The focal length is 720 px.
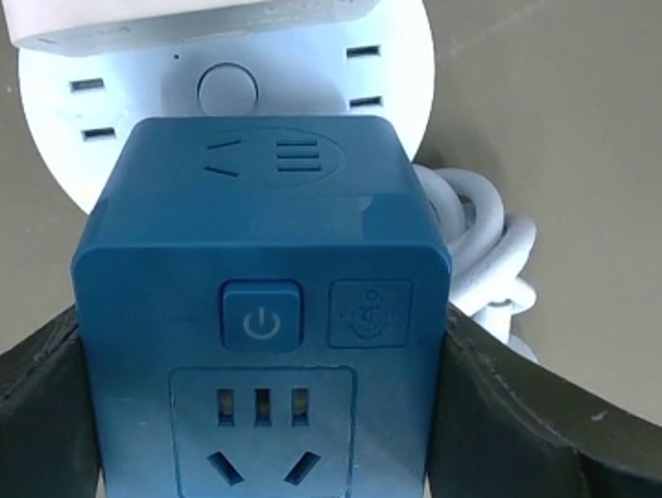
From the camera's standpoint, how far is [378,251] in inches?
4.31

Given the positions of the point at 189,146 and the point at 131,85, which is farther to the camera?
the point at 131,85

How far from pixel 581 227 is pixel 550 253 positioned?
0.013m

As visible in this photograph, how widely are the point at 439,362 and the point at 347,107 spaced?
0.255 feet

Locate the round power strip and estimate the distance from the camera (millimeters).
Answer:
(67, 109), 170 millimeters

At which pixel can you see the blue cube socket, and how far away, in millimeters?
[253,218], 114 millimeters

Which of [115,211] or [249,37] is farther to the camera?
[249,37]

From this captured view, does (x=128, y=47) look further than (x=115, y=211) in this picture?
Yes

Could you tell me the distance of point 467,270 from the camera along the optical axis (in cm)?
20.5

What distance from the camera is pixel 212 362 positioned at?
0.380 feet

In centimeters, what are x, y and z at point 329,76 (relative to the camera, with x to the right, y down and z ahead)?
(-0.1, -4.1, 17.3)

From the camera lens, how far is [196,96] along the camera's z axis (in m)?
0.172

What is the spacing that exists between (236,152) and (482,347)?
58 mm

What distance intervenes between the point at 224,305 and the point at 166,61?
0.080 metres

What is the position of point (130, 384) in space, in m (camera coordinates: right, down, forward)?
(-0.033, 0.022, 0.117)

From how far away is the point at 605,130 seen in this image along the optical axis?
22.1 centimetres

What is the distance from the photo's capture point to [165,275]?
0.109m

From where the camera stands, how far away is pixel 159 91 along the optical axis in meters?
0.170

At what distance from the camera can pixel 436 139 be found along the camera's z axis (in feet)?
0.713
